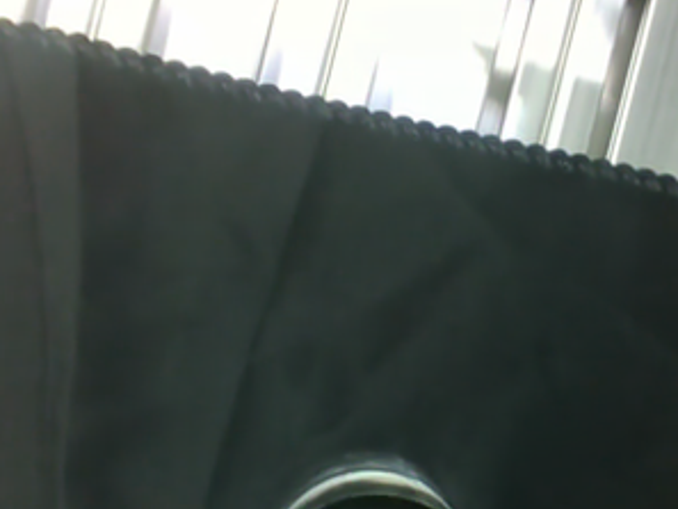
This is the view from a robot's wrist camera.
In the real scene, the spot at (243, 284) and the spot at (220, 112) are separated by 5.8 cm, point to point.
Judging by eye, the spot at (462, 110) is 35.3 cm from the camera.
From the viewpoint of this photo, the spot at (243, 284) is 34.9 cm away.
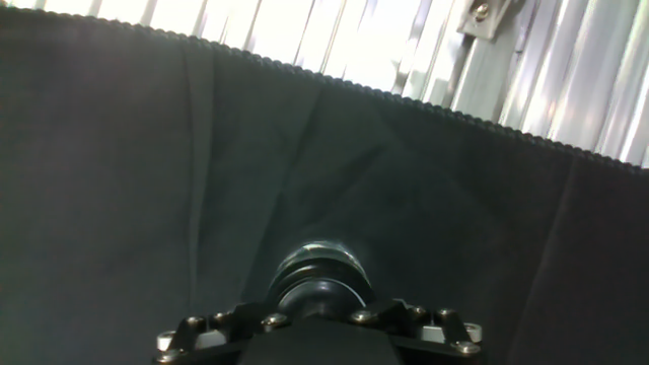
In the real scene, the spot at (138, 52) and the spot at (90, 201) are separated by 11.8 cm, point to point.
Judging by eye, the spot at (400, 127) is 35.2 cm from the camera.
From the viewpoint of this photo, the spot at (156, 314) is 34.8 cm away.
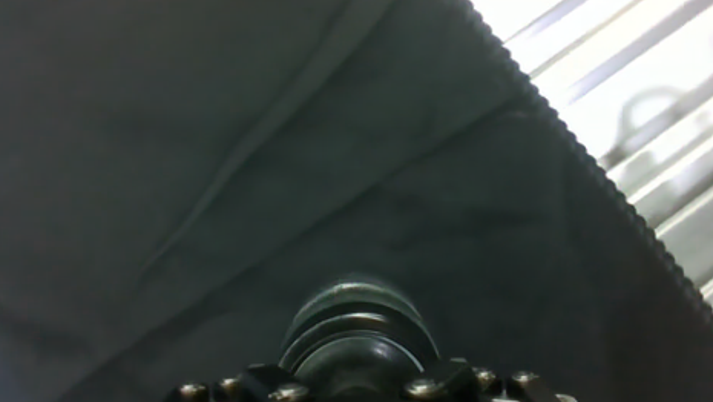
In the real scene, the spot at (6, 269) and the spot at (652, 62) are separated by 34.8 cm, point to point.
Judging by eye, the spot at (465, 195) is 35.7 cm from the camera.
From the viewpoint of this photo, the spot at (146, 381) is 35.3 cm away.
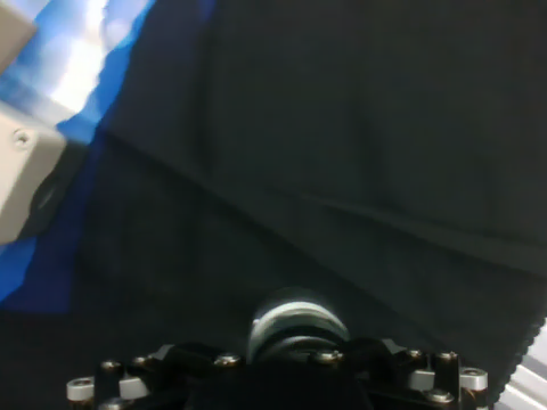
In the real scene, the spot at (296, 240) and the spot at (402, 136) are separated by 10.5 cm, point to point.
Judging by eye, the spot at (296, 240) is 36.2 cm from the camera.
From the viewpoint of this photo, the spot at (37, 247) is 36.1 cm away.
